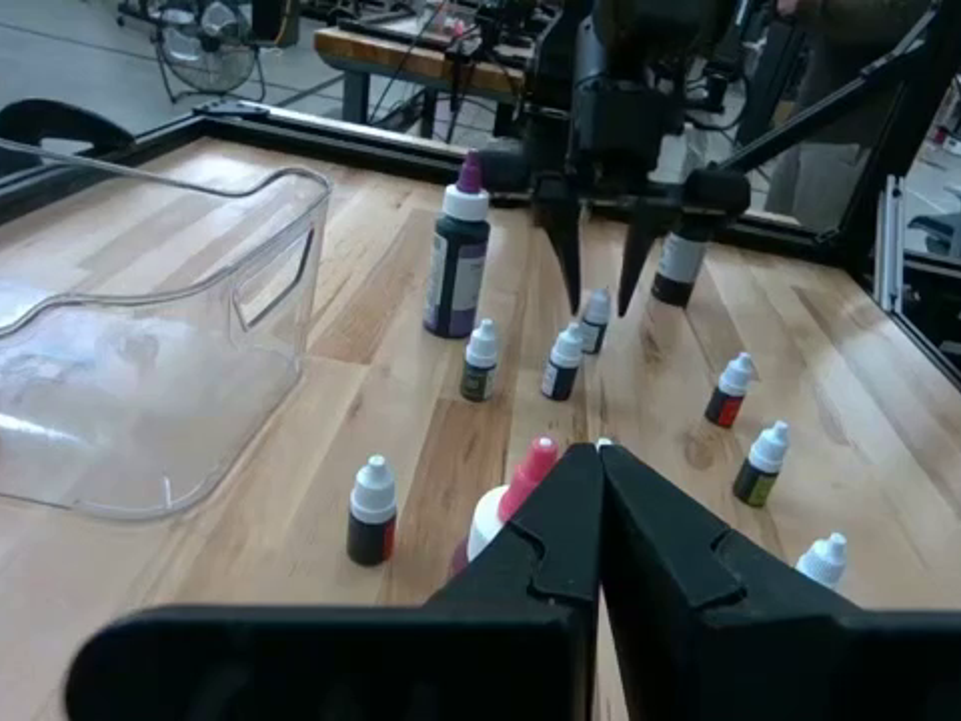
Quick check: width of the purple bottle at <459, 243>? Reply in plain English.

Looks like 3.2 centimetres.

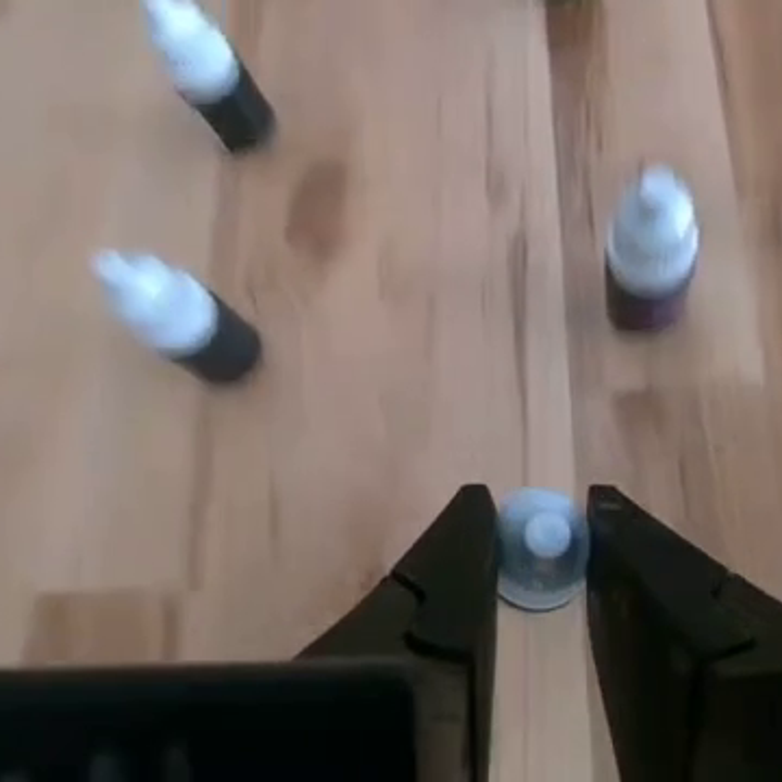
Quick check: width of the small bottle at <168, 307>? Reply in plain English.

Looks like 1.7 centimetres.

